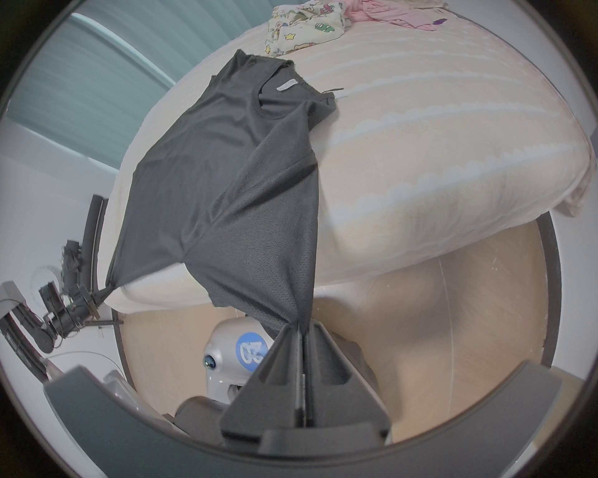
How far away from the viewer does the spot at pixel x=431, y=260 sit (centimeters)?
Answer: about 43.1 centimeters
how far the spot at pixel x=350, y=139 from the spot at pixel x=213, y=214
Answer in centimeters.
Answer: about 16.3 centimeters
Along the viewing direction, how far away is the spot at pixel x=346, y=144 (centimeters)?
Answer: about 14.0 centimeters
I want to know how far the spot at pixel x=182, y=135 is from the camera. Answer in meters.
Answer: about 0.273 meters
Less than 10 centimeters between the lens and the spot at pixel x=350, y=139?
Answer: nope
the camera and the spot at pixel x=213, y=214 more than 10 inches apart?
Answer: nope
